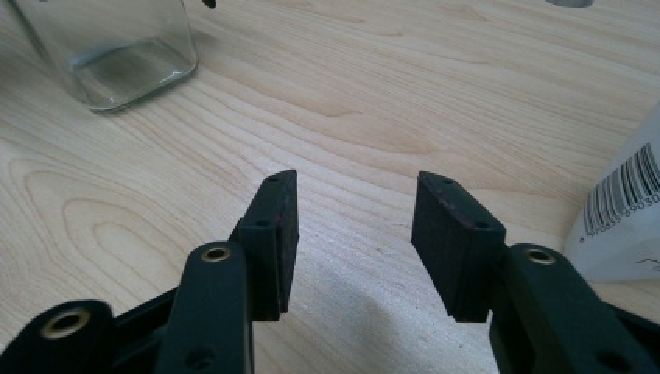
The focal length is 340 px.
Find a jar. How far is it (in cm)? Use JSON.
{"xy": [117, 53], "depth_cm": 22.3}
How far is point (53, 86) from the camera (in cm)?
20.2
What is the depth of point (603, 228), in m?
0.123
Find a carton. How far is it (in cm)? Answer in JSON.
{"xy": [623, 211], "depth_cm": 11.7}
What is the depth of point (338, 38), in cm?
24.4
